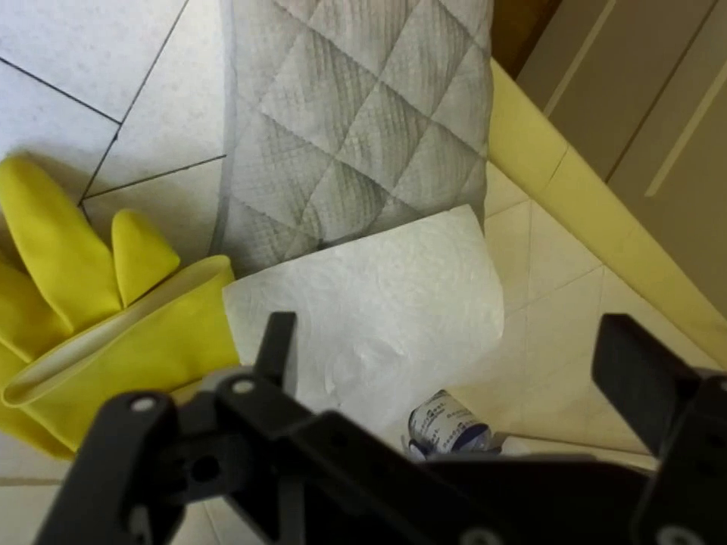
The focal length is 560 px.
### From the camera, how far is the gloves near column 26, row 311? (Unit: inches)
About 9.8 inches from the camera.

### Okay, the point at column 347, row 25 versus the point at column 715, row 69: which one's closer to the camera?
The point at column 347, row 25 is in front.

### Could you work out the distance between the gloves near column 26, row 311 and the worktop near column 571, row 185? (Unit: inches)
Somewhere around 16.2 inches.

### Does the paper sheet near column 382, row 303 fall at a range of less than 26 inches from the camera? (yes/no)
yes

